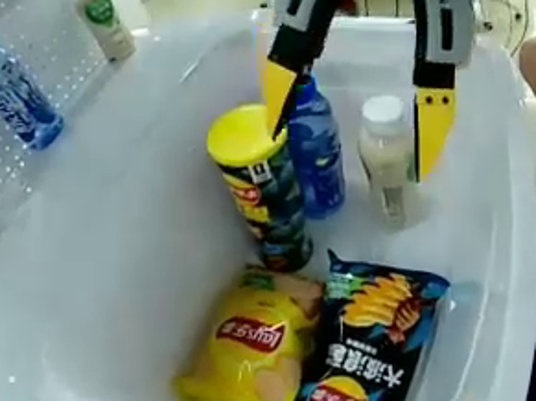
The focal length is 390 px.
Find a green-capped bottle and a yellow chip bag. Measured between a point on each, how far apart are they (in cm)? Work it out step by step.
Green-capped bottle: at (104, 26), depth ≈ 53.7 cm
Yellow chip bag: at (249, 354), depth ≈ 34.6 cm
Gap in the image plane ≈ 53.6 cm
Depth gap = 53.7 − 34.6 = 19.1 cm
Total distance = √(gap in the image plane² + depth gap²) = √(53.6² + 19.1²) = 56.9 cm
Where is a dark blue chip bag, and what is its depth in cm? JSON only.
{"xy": [356, 365], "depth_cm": 33.5}
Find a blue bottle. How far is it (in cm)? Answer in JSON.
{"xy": [315, 144], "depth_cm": 38.7}
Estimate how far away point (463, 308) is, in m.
0.375
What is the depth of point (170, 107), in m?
0.337
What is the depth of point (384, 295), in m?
0.367
